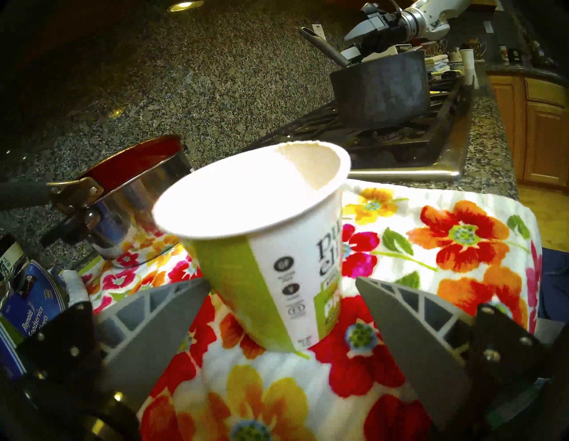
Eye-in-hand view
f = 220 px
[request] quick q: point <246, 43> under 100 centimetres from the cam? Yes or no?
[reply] Yes
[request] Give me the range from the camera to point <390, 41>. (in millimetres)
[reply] Approximately 397 millimetres
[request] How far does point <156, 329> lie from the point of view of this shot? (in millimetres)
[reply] Approximately 68 millimetres
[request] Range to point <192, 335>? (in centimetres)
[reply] Approximately 14.8 centimetres
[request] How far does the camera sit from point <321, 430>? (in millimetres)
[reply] Approximately 79 millimetres
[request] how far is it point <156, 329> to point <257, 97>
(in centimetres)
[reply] Approximately 73.9 centimetres
